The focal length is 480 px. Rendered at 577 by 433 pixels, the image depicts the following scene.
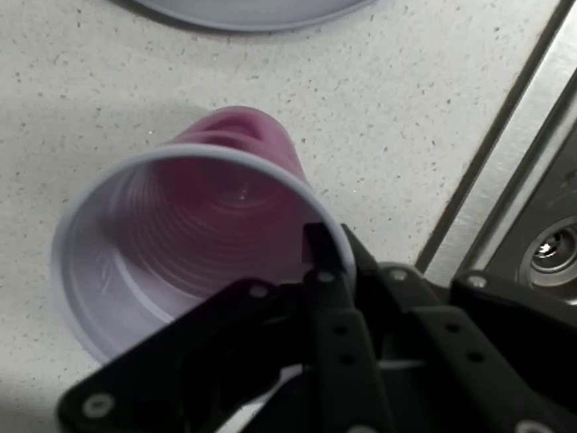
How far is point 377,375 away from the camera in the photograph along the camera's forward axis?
0.278ft

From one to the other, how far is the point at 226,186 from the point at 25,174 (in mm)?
132

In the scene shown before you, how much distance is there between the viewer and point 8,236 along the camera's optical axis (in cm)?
29.2

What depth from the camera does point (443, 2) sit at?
0.873 ft

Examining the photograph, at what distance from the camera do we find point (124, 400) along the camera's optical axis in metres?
0.083

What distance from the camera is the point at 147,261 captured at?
0.193 m

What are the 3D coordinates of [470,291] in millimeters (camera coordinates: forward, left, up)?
(126, -45, -19)

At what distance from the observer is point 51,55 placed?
0.252m

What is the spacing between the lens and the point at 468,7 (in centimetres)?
26.9

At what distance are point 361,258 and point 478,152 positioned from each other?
0.191m

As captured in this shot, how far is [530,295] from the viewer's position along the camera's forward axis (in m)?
0.123

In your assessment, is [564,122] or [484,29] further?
[564,122]

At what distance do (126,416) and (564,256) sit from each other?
553 millimetres

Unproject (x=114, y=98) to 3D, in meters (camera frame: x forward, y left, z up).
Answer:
(0.265, 0.100, 0.068)

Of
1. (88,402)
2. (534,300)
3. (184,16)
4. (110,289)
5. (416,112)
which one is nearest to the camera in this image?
(88,402)

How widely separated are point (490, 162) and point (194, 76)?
18.5 cm

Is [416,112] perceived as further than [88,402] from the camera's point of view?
Yes

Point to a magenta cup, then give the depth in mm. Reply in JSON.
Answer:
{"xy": [185, 235], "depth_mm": 216}
